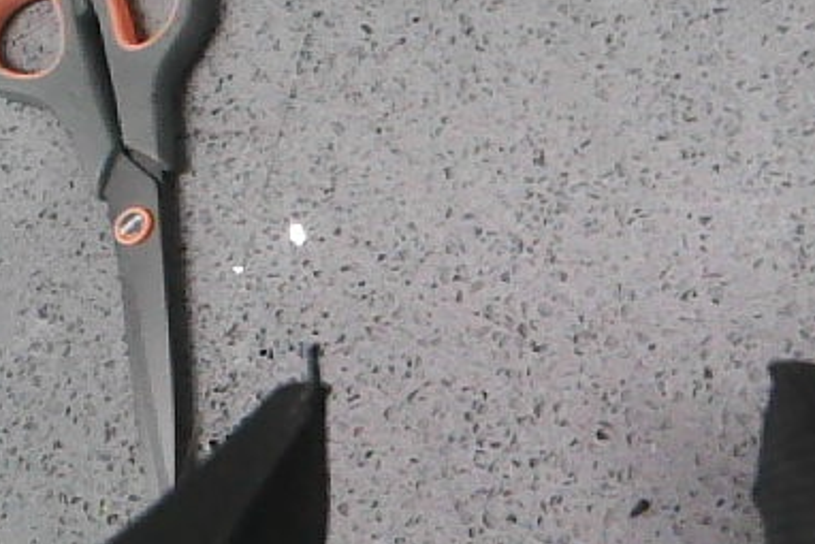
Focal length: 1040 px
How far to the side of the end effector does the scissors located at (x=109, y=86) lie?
left by 12.5 cm
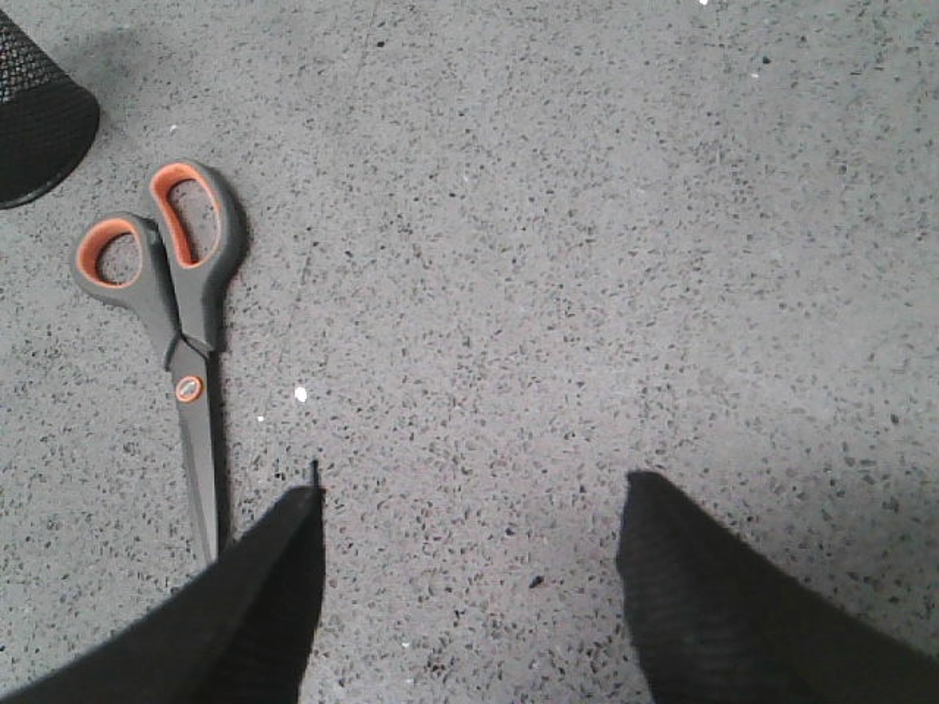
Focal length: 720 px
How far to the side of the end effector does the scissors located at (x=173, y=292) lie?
left by 12.6 cm
